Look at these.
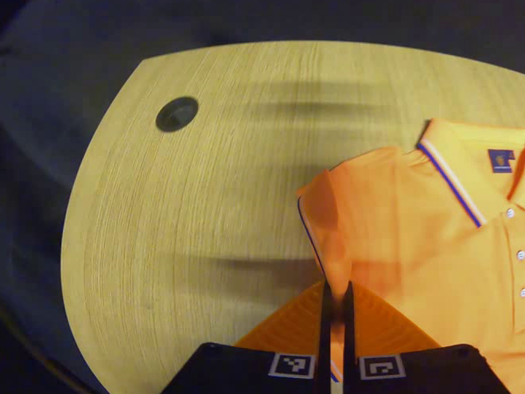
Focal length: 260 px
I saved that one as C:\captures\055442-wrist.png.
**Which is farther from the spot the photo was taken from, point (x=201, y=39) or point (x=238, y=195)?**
point (x=201, y=39)

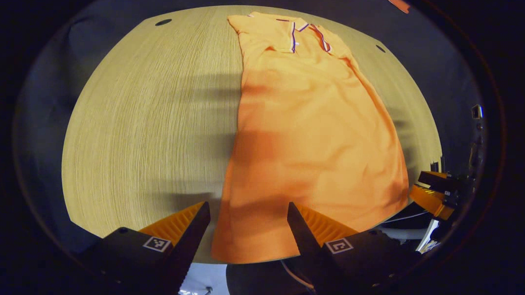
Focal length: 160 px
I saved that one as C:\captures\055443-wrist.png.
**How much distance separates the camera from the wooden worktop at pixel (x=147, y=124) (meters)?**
0.174 meters

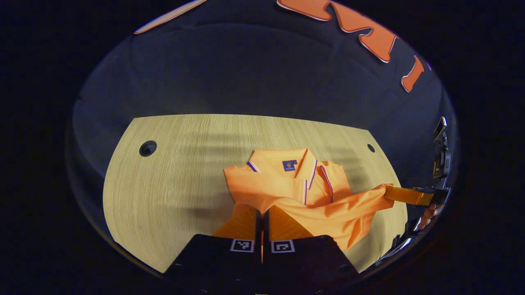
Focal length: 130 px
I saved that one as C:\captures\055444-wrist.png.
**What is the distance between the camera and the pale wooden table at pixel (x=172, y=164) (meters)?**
0.248 meters

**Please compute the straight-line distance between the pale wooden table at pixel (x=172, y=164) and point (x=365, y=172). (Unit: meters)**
0.576 meters

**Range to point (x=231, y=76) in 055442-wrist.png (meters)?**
0.285 meters

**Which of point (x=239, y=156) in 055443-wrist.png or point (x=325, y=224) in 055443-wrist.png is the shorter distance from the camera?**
point (x=325, y=224) in 055443-wrist.png

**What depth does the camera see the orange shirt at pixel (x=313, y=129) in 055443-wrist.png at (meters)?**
0.204 meters

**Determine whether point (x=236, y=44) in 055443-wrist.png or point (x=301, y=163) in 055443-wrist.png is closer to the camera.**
point (x=301, y=163) in 055443-wrist.png

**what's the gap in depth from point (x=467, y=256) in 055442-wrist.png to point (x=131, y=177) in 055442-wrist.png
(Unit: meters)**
0.105 meters

